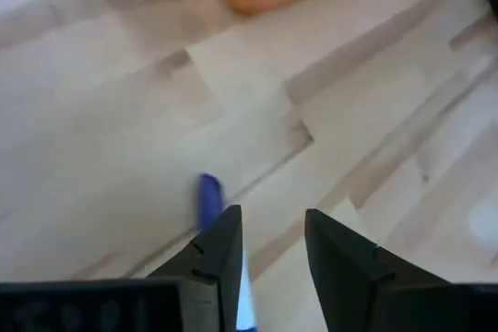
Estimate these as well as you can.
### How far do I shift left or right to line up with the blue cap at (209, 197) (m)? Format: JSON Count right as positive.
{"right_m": -0.032}

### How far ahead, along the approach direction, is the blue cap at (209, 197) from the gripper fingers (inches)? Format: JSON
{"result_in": 1.9}

